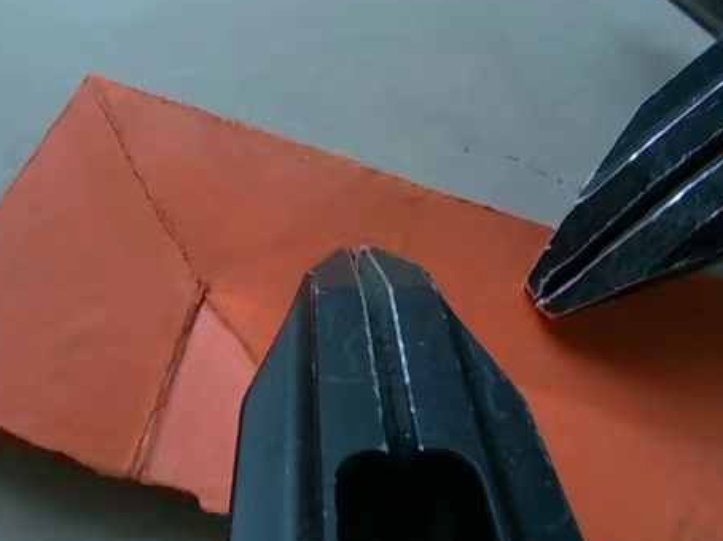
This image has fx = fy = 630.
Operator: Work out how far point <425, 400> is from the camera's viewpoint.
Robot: 6.3 cm
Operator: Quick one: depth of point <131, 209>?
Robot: 10.7 cm
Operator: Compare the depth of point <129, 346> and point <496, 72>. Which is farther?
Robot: Point <496, 72>
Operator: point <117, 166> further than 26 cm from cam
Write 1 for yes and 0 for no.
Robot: 0
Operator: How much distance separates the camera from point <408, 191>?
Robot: 12.7 cm
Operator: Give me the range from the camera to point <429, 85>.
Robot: 14.5 cm
